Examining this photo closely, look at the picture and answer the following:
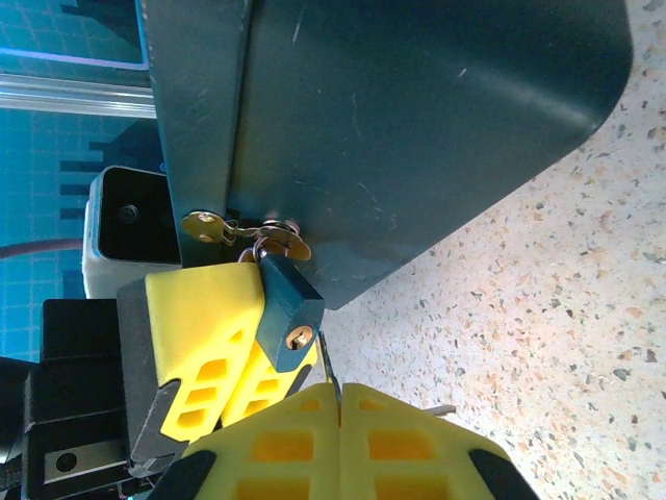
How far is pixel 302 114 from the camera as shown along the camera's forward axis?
0.231ft

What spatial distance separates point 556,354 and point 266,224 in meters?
0.10

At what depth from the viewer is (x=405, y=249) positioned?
128mm

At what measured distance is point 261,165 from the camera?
0.09 meters

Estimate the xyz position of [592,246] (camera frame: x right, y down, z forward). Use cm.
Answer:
(7.5, -0.2, 11.7)

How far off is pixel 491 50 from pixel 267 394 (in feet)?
0.40

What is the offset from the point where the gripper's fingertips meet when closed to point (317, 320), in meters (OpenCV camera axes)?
(-0.006, -0.017, 0.015)

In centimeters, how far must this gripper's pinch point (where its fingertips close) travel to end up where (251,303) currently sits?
3.8

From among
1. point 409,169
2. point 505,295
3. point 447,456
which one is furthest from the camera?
point 505,295

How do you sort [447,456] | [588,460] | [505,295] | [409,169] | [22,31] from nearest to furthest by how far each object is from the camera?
[447,456], [409,169], [588,460], [505,295], [22,31]

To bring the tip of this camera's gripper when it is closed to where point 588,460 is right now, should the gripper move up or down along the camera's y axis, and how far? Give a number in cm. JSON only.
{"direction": "down", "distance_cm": 2.7}

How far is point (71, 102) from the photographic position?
711mm

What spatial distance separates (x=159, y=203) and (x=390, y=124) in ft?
0.48

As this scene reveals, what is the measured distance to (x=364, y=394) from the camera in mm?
84

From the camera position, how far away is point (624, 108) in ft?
0.35

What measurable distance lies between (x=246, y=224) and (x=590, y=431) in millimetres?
118

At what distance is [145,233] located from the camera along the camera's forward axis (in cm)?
18.2

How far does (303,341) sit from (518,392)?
0.09 m

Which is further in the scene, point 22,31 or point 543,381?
point 22,31

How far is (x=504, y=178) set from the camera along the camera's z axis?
8.7 centimetres

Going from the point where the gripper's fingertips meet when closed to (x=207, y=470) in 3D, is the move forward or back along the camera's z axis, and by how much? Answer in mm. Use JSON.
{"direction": "back", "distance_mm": 34}

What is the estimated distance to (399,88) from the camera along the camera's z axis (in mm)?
63

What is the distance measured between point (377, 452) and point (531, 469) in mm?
97

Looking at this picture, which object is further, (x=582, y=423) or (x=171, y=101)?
(x=582, y=423)

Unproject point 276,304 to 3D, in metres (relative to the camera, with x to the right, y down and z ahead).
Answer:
(-0.016, 0.013, 0.109)

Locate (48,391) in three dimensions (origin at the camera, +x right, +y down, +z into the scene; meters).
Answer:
(-0.099, 0.047, 0.139)

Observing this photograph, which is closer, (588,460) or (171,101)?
(171,101)
